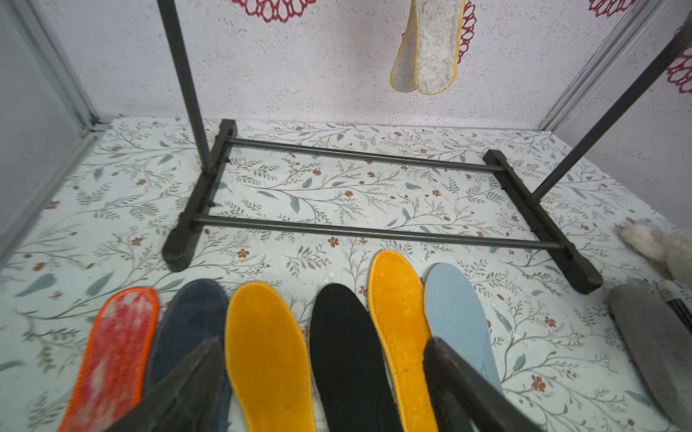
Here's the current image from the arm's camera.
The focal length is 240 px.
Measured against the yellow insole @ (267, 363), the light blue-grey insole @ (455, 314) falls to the right in the image.
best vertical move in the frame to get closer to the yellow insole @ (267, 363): down
